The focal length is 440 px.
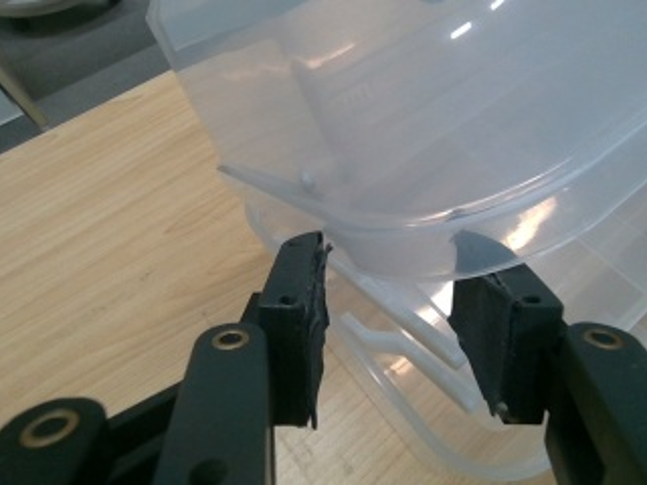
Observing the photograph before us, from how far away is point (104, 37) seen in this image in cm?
156.0

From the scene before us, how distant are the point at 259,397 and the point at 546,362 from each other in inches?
1.92

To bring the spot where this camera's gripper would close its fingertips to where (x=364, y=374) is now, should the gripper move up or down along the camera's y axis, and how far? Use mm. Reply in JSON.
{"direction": "down", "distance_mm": 76}

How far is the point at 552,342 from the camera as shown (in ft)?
0.237

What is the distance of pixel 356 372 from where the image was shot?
0.277 metres

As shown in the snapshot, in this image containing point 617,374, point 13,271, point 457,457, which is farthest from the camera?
point 13,271

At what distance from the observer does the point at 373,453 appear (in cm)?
25.1

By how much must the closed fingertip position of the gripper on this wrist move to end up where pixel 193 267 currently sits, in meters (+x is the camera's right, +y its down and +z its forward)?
(-0.112, 0.011, 0.217)

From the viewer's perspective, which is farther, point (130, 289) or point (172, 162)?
point (172, 162)

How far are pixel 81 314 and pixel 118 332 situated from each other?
34 mm

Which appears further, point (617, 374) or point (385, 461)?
point (385, 461)

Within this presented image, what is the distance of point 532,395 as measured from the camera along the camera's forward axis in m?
0.075

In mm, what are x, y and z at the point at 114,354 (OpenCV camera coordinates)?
(-140, 75, 300)

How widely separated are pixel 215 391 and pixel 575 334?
0.056 metres

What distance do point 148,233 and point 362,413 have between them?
0.214 meters

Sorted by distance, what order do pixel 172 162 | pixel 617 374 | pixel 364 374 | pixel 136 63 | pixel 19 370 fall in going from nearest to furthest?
pixel 617 374 < pixel 364 374 < pixel 19 370 < pixel 172 162 < pixel 136 63

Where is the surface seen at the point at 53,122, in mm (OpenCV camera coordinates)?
(-808, -361, 1351)

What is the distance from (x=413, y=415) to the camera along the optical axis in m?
0.260

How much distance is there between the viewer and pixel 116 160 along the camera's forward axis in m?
0.396

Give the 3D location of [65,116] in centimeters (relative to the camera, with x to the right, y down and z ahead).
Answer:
(-77.6, -38.2, 135.8)

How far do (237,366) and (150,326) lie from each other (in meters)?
0.269

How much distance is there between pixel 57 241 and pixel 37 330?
74 mm

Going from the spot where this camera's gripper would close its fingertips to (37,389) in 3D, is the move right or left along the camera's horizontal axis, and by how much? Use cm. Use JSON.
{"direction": "left", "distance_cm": 20.1}

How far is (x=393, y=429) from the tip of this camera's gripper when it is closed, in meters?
0.179

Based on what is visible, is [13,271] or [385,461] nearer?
[385,461]

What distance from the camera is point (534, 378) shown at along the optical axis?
0.244 ft

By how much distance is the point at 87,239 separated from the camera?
0.353 m
